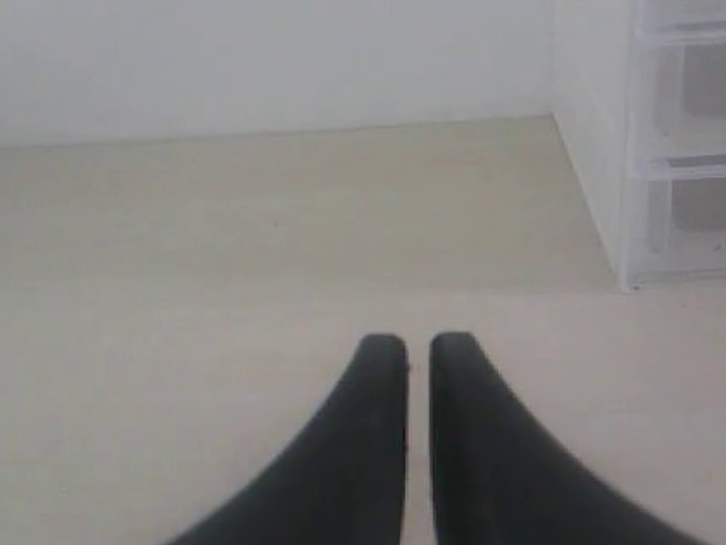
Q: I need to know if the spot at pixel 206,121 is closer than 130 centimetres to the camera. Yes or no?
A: yes
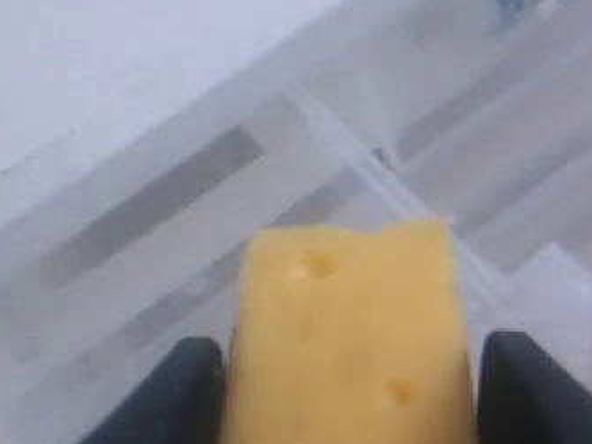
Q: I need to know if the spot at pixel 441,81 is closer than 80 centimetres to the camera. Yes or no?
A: yes
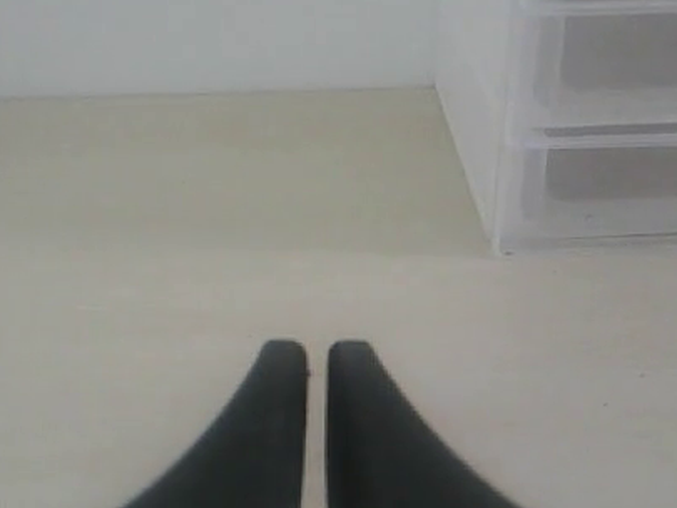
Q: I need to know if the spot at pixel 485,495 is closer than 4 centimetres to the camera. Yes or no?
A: no
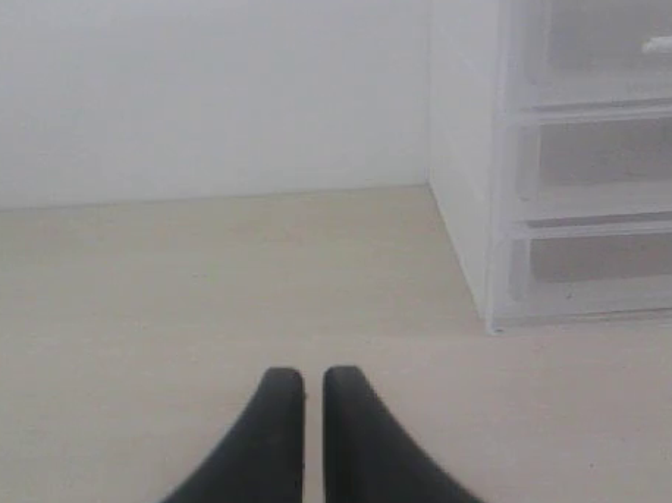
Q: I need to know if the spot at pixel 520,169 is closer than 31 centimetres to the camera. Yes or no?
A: no
